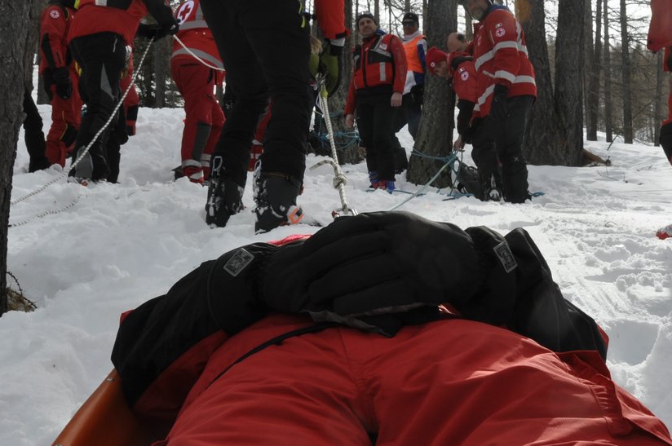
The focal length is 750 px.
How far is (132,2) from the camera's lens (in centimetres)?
604

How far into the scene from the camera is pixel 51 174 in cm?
676

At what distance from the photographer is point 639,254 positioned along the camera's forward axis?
3.66 m

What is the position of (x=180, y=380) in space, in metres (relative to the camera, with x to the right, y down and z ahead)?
(-0.36, 0.37, 1.75)

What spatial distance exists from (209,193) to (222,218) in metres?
0.15

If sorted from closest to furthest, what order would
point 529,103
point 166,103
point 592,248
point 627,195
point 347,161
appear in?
point 592,248, point 529,103, point 627,195, point 347,161, point 166,103

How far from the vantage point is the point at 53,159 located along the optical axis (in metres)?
7.73

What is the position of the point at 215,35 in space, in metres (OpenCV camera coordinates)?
(-0.63, -0.98, 4.15)

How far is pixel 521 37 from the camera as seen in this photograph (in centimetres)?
708

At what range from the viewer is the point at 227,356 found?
1.58 metres

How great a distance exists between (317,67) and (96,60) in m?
2.40

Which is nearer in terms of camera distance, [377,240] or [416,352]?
[416,352]

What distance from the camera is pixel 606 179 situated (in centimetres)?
967

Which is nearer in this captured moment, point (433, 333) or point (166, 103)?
point (433, 333)

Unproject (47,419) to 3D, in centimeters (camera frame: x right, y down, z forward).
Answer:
(-79, 54, 210)

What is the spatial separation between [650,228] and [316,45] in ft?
10.6

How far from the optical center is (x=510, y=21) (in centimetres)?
700

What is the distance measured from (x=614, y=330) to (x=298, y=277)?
61.0 inches

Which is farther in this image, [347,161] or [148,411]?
[347,161]

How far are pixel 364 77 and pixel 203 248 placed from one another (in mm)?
4861

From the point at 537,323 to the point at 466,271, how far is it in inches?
7.7

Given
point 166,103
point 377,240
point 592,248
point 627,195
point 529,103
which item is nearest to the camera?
point 377,240

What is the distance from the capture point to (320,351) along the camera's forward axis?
1.48 m
